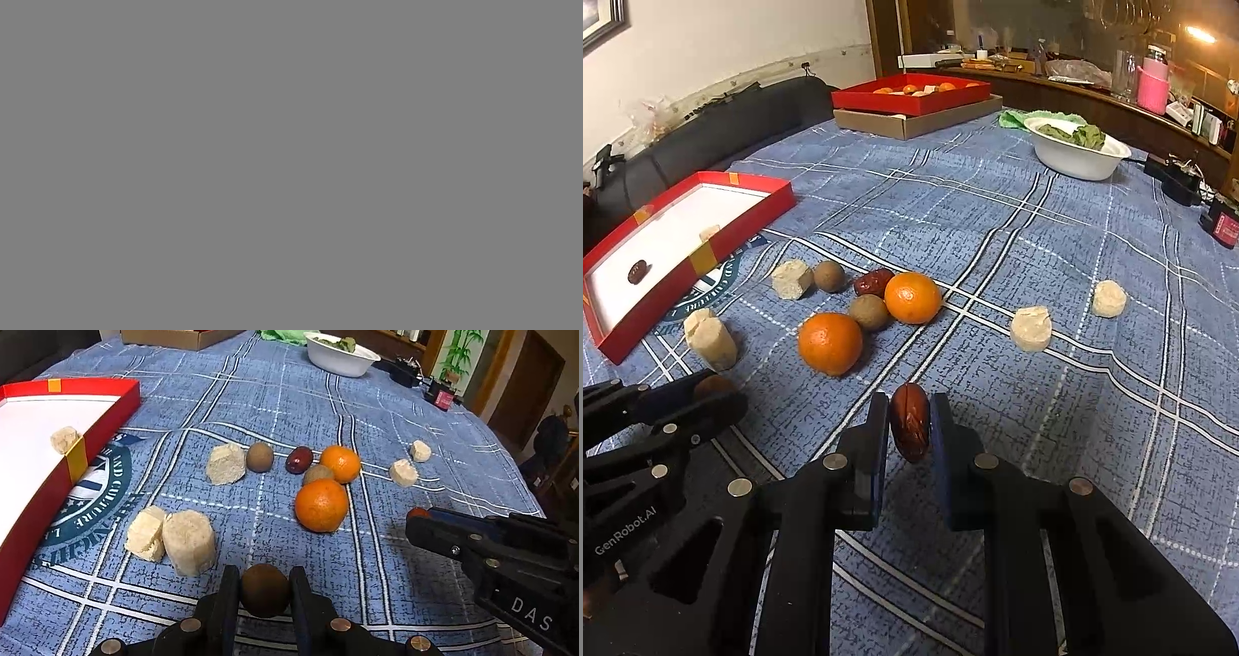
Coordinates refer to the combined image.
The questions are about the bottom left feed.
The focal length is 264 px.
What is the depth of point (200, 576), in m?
0.135
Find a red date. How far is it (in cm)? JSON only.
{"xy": [298, 459], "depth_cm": 19.7}
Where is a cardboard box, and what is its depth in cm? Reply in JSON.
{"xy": [189, 339], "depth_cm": 39.2}
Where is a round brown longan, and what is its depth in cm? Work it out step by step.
Position in the image: (266, 590)
Opposite edges: (266, 562), (266, 617)
Apparent span = 617 - 562 = 55 px
Real span: about 2.4 cm
Distance = focal length * real span / apparent span = 264 * 2.4 / 55 = 11.5 cm
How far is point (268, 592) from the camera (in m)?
0.106
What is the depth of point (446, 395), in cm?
39.6
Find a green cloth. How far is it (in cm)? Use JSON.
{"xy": [285, 331], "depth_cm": 51.5}
